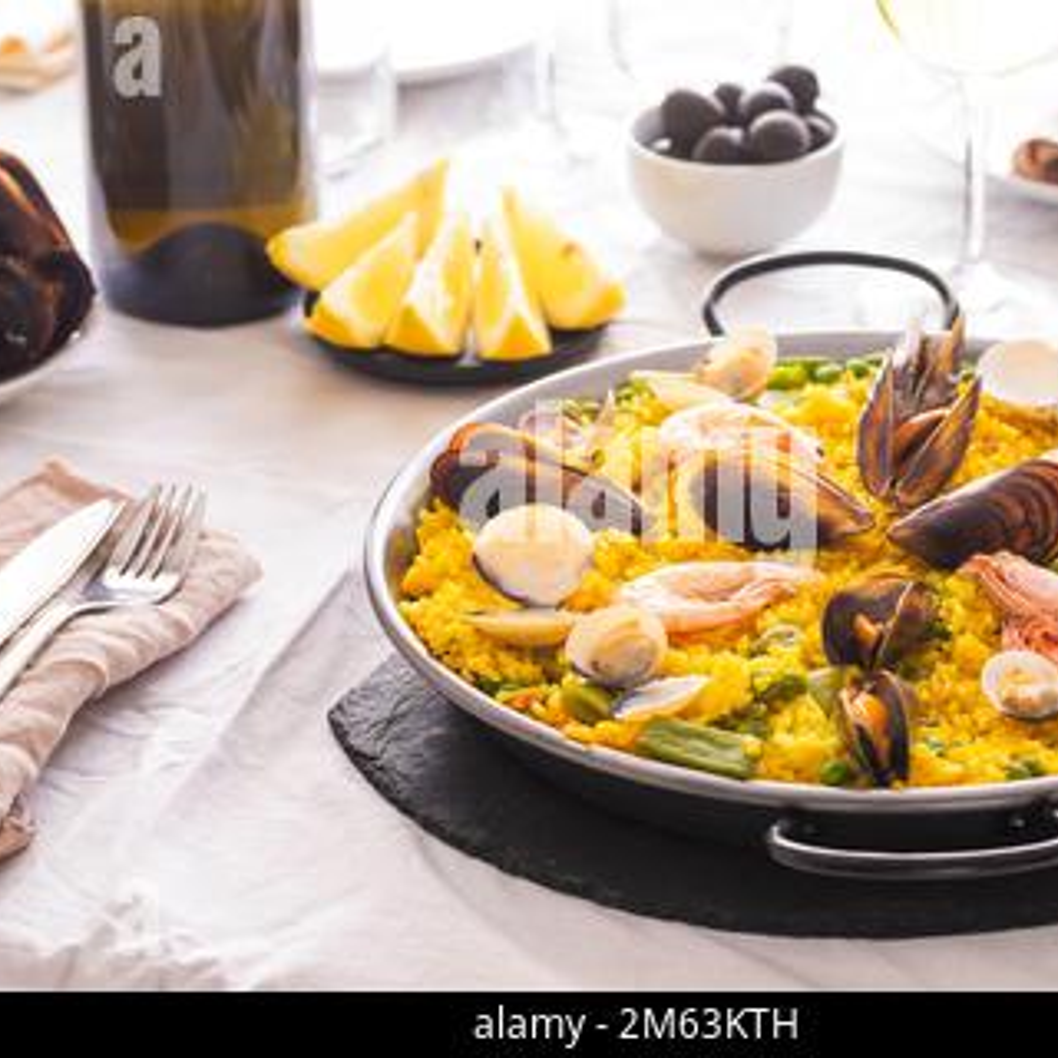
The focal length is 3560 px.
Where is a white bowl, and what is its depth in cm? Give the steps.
Position in the image: (732, 193)
Endpoints: (633, 186), (828, 203)
Span in the image = √((828 − 633)² + (203 − 186)²) = 196 px
Real span ≈ 7.3 cm
Depth = focal length × real span / span in the image = 3560 × 7.3 / 196 = 132.6 cm
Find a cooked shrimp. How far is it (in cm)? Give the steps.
Position in the image: (712, 593)
Endpoints: (623, 600), (814, 576)
Span in the image = √((814 − 623)² + (600 − 576)²) = 193 px
Real span ≈ 5.5 cm
Depth = focal length × real span / span in the image = 3560 × 5.5 / 193 = 101.5 cm
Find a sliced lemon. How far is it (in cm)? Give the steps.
Position in the image: (358, 229)
Endpoints: (279, 269), (444, 186)
Span in the image = √((444 − 279)² + (269 − 186)²) = 185 px
Real span ≈ 6.6 cm
Depth = focal length × real span / span in the image = 3560 × 6.6 / 185 = 127.0 cm
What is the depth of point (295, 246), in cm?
126.9
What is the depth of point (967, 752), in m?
0.949
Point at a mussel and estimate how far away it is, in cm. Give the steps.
Position in the image: (524, 481)
Endpoints: (434, 461), (643, 510)
Span in the image = √((643 − 434)² + (510 − 461)²) = 215 px
Real span ≈ 6.3 cm
Depth = focal length × real span / span in the image = 3560 × 6.3 / 215 = 104.3 cm
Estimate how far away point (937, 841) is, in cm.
93.6
